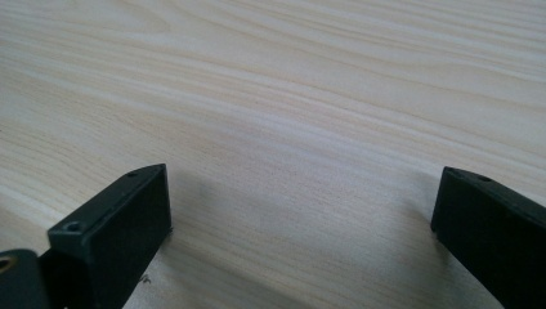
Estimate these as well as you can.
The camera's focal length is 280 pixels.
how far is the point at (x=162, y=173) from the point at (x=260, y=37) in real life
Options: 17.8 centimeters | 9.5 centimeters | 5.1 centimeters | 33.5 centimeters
9.5 centimeters
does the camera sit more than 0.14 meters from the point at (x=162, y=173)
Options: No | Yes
No
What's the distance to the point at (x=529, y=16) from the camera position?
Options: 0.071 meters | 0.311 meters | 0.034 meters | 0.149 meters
0.149 meters
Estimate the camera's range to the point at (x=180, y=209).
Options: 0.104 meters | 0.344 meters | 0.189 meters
0.104 meters
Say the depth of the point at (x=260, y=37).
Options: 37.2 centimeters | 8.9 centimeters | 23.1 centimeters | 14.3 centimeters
14.3 centimeters
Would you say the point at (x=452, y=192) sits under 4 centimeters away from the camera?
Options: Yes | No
No
